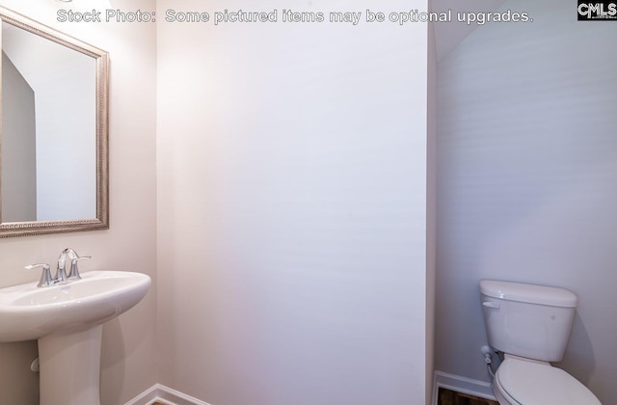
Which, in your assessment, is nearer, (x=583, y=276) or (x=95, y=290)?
(x=95, y=290)

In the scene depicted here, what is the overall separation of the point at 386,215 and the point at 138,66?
163cm

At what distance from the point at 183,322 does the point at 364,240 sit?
4.01 feet

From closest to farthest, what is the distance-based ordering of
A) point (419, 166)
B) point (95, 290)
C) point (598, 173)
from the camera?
point (419, 166) → point (95, 290) → point (598, 173)

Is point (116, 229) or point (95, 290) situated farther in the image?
point (116, 229)

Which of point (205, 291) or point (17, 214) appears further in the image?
point (205, 291)

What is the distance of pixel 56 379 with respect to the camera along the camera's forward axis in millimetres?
1069

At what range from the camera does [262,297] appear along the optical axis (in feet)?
4.38

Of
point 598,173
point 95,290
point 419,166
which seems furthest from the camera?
point 598,173

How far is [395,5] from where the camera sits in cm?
106

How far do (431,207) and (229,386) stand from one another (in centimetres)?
141

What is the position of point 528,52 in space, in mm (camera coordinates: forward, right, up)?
(1562, 1308, 890)

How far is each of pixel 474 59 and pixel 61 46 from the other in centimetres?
227

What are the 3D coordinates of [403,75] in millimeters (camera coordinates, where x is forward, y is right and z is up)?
(1037, 374, 500)

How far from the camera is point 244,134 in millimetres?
1376

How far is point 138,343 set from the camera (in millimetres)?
1556

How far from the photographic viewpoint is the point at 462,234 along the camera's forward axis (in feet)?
5.65

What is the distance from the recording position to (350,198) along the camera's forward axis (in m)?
1.13

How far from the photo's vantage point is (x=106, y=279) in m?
1.24

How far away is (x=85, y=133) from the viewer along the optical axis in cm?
132

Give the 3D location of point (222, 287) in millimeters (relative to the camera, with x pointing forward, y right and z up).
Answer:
(1450, -475, -470)

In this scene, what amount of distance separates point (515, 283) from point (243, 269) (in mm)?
1605

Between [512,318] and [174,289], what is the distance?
1.94m
